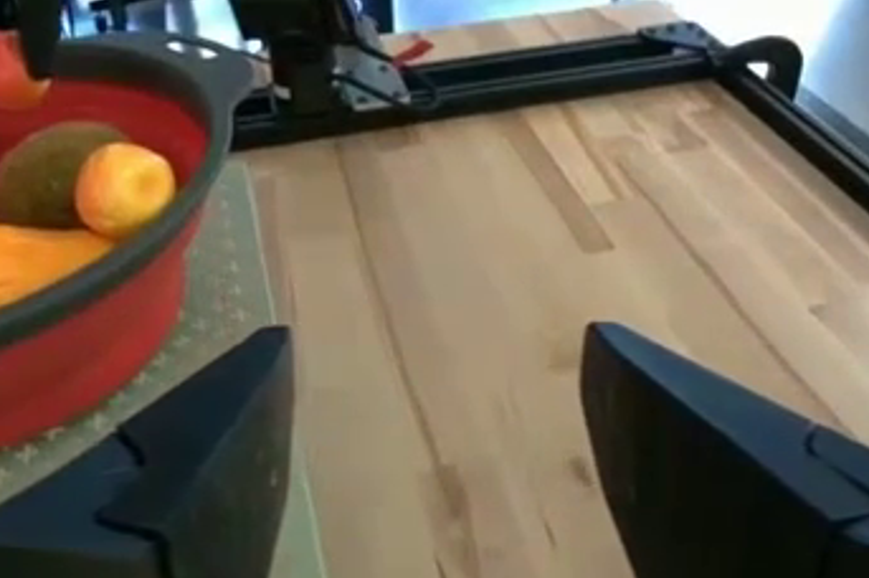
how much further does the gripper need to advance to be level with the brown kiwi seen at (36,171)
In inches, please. 7.1 inches along the approach axis.
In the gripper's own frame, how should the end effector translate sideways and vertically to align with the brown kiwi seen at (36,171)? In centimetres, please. Go 13.0 centimetres to the left and 2.7 centimetres down.
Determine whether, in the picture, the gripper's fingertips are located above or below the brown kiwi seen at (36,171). The gripper's fingertips appear below the brown kiwi seen at (36,171) in the picture.
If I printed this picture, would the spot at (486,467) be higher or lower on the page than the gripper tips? In the picture, the spot at (486,467) appears lower than the gripper tips.
